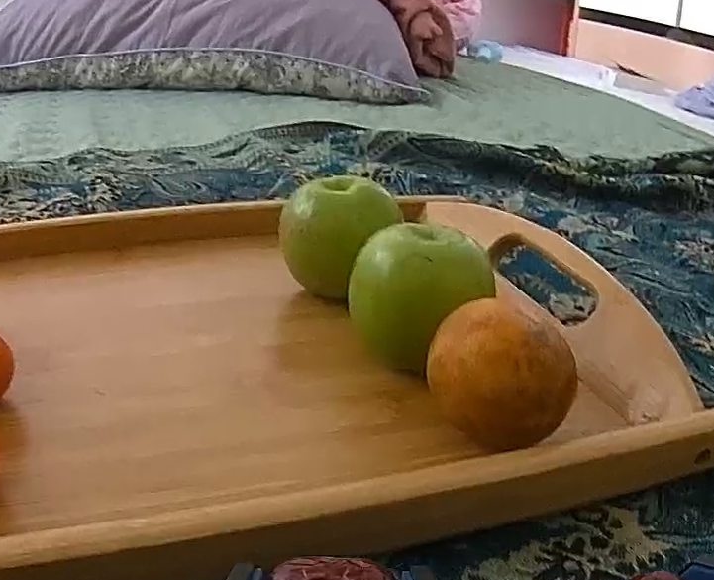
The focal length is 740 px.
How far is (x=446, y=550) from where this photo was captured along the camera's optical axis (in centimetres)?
21.0

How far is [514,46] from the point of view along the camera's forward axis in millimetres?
1858

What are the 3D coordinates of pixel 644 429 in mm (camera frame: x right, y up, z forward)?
(97, -44, 232)

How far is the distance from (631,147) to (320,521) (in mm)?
746

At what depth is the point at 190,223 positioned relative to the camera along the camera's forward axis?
0.39 metres

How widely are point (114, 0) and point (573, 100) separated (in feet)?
2.20

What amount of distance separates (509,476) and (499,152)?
1.411 feet

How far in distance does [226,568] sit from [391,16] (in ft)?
3.21

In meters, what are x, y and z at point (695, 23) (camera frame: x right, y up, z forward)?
(0.691, 0.572, 1.348)

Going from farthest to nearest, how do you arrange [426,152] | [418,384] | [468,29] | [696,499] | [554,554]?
[468,29], [426,152], [418,384], [696,499], [554,554]

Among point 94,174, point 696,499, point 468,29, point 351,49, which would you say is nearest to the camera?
point 696,499

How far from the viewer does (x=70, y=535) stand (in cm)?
16.7

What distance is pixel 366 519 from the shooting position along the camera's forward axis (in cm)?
19.2

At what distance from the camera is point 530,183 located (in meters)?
0.60

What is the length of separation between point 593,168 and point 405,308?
0.40 meters

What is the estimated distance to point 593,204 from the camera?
1.876ft

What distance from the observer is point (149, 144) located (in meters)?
0.66

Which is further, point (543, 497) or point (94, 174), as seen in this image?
point (94, 174)

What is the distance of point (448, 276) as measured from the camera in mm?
267

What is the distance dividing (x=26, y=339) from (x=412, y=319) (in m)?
0.16

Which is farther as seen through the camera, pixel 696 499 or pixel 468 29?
pixel 468 29

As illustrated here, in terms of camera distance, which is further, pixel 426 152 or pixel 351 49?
pixel 351 49

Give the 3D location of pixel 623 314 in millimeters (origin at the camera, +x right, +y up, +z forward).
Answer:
(113, -8, 301)
